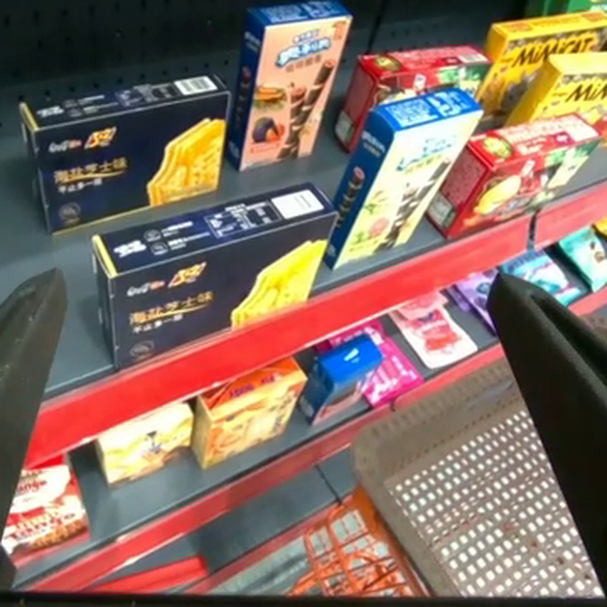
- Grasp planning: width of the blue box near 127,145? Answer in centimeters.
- Maybe 11 cm.
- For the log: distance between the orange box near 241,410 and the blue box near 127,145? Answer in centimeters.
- The distance is about 40 cm.
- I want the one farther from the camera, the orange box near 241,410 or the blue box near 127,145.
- The orange box is deeper.
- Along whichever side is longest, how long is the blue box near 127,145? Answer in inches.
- My estimate is 7 in.
